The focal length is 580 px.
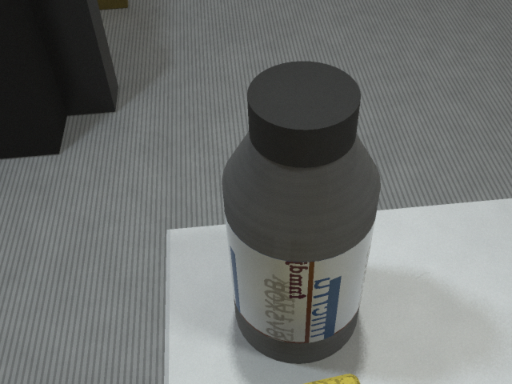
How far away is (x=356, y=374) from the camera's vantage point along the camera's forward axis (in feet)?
0.686

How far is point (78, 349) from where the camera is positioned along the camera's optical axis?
102.9 centimetres

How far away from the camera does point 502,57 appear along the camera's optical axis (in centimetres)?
160.8

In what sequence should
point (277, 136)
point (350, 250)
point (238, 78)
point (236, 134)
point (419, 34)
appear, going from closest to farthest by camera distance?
1. point (277, 136)
2. point (350, 250)
3. point (236, 134)
4. point (238, 78)
5. point (419, 34)

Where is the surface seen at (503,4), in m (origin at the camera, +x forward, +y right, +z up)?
(1.804, 0.767, 0.581)

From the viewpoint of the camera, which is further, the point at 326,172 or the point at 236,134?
the point at 236,134

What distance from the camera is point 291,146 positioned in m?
0.148

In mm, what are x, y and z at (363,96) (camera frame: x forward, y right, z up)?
(1506, 278, 247)

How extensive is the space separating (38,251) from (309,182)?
3.713ft

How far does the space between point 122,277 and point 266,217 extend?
101.9 centimetres

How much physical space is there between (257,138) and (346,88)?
27 millimetres

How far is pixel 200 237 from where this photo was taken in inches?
10.05

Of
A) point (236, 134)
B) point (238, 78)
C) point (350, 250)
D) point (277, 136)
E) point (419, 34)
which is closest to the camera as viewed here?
point (277, 136)

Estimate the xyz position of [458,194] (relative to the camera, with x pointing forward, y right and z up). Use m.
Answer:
(1.258, 0.436, -0.004)

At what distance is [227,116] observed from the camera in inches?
57.72

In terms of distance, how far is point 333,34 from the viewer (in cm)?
171.4

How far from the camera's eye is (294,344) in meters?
0.202

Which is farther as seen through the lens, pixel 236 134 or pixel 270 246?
pixel 236 134

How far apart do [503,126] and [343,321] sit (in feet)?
4.420

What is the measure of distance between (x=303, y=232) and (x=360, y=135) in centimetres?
127.1

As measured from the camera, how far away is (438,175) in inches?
51.12

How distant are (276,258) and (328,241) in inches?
0.66

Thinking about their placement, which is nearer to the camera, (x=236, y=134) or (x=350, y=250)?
(x=350, y=250)
